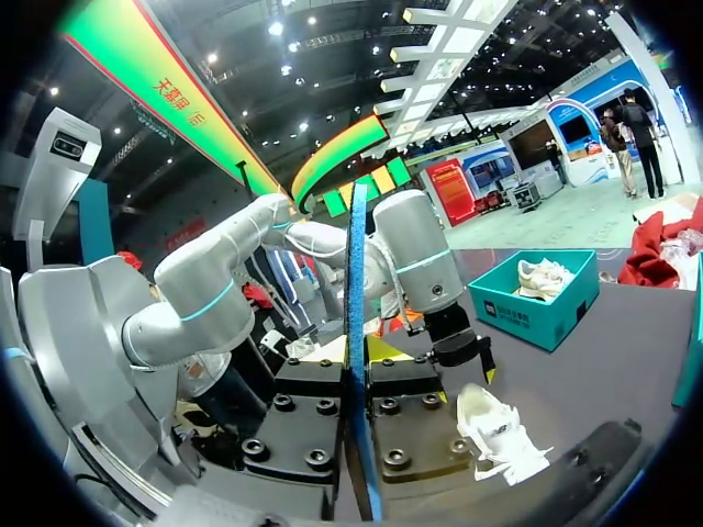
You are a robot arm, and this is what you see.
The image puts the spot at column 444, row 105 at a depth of 24.1 ft.
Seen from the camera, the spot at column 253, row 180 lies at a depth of 23.1 ft.
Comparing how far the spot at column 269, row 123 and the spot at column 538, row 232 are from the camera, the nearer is the spot at column 538, row 232.
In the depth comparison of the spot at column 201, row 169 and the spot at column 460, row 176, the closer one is the spot at column 201, row 169.
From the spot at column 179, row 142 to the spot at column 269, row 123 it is 9.2 ft.
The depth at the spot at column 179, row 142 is 14.6 ft.
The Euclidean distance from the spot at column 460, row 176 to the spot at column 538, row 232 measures 16.0 ft.
